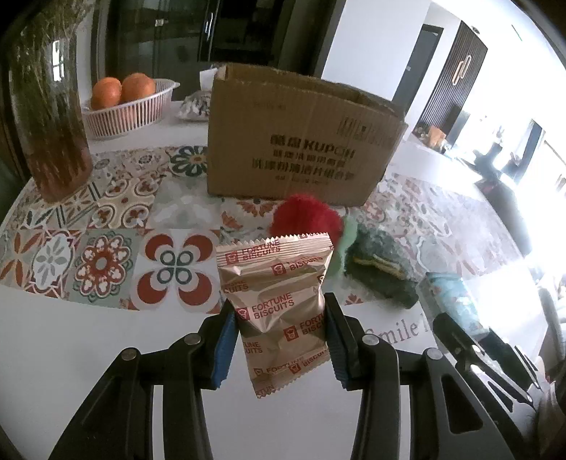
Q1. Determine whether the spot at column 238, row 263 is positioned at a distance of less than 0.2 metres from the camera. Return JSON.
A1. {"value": true}

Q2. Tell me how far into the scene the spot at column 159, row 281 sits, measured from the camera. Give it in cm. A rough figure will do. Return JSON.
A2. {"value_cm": 19}

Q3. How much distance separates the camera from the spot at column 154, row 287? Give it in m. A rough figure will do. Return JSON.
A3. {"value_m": 0.19}

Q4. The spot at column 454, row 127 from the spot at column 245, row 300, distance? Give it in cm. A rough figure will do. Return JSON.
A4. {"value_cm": 366}

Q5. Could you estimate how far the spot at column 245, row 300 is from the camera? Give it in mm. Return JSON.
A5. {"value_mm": 99}

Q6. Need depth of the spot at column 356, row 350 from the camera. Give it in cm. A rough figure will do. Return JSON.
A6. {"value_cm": 7}

